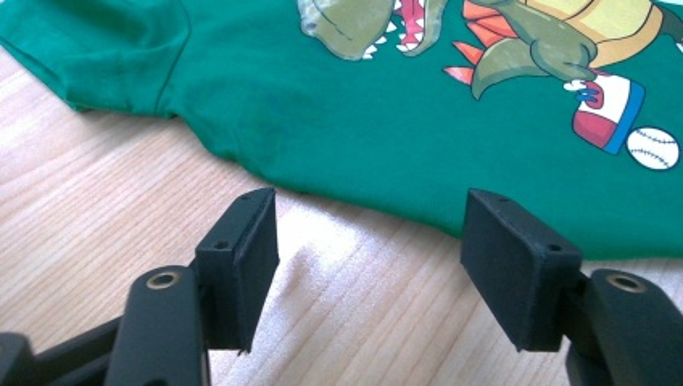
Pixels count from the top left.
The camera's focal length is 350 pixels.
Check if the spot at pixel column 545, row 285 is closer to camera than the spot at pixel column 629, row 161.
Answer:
Yep
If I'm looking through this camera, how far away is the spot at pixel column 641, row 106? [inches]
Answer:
5.7 inches from the camera.
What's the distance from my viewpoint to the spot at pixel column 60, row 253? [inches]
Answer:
Its depth is about 5.3 inches.
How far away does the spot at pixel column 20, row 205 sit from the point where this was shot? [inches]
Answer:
Close to 5.7 inches.
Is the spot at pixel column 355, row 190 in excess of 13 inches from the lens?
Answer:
Nope
